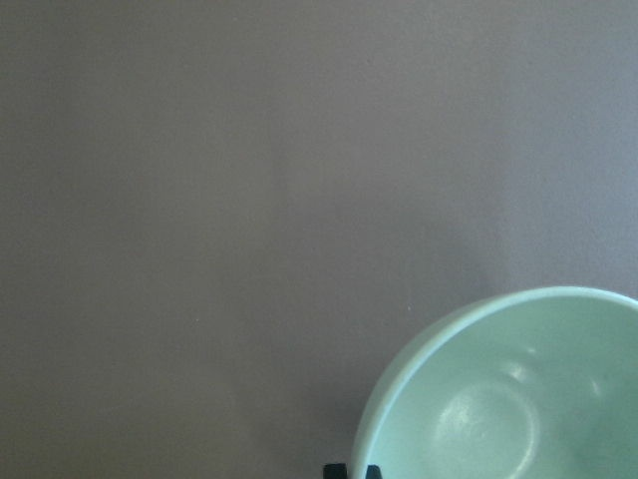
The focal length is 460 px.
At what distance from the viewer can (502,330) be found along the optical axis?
0.187m

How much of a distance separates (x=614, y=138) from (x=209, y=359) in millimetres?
241

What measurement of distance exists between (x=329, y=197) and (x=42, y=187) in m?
0.131

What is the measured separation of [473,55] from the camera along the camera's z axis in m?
0.241

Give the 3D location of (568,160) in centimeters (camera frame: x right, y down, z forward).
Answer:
(13.2, -4.4, 24.6)

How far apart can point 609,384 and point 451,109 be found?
0.144 meters

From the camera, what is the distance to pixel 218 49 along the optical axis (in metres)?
0.223

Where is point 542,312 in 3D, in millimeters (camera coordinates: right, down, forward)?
(87, 28, 181)

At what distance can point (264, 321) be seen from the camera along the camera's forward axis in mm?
218

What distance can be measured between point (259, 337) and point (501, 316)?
107 millimetres

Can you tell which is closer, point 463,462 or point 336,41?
point 463,462

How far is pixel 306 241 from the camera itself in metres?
0.223

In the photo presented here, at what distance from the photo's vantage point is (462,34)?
24.1cm

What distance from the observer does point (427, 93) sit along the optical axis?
0.237 metres

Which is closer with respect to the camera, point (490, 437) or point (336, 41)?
point (490, 437)

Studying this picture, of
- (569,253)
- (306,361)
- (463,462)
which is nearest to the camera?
(463,462)

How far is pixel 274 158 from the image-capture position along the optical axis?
0.223 m

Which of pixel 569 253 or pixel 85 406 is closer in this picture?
pixel 85 406

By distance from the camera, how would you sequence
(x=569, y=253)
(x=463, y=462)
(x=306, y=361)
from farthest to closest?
(x=569, y=253) → (x=306, y=361) → (x=463, y=462)

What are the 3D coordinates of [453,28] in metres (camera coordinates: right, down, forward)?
(0.069, -0.111, 0.241)

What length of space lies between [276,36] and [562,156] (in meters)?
0.161

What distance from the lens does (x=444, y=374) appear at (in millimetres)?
194

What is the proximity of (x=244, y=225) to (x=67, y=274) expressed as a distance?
82mm
